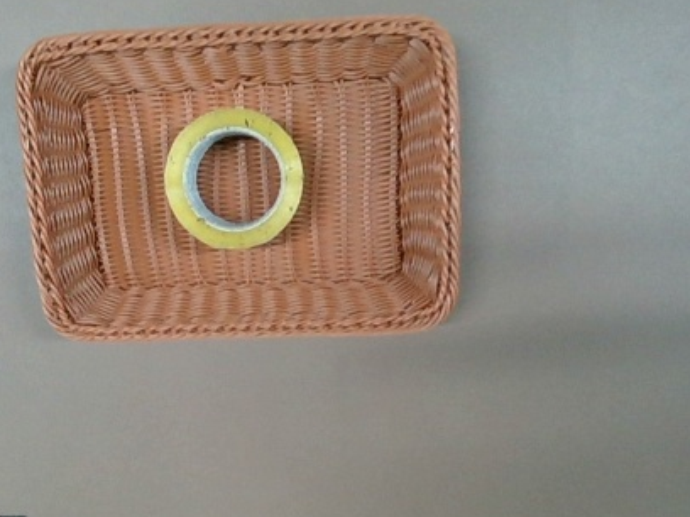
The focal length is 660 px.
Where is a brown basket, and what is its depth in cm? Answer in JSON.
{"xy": [362, 92], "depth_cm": 56.1}
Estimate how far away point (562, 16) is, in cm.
54.7
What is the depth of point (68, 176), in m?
0.56
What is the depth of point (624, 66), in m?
0.55
